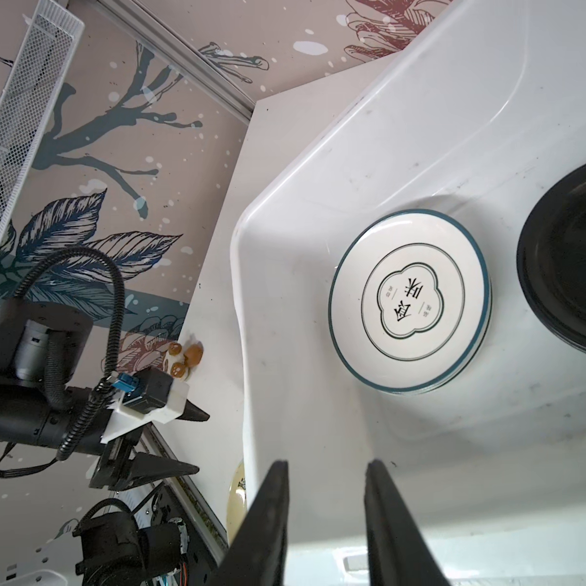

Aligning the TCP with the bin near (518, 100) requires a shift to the right.
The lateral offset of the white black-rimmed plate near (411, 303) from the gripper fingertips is 92 millimeters right.
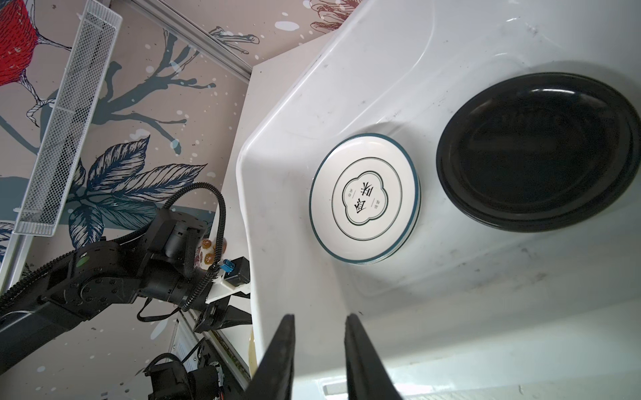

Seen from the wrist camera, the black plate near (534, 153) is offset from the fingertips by 222 millimeters right.
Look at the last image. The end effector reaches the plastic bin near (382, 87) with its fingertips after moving 94 millimeters right, 74 millimeters up and 293 millimeters forward.
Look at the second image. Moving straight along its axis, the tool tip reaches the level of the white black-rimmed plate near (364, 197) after 235 millimeters.
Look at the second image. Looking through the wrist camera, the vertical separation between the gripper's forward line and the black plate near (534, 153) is 22 millimeters up.
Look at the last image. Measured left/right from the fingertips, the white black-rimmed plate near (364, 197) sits 71 millimeters right.
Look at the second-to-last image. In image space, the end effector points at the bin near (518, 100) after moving up.
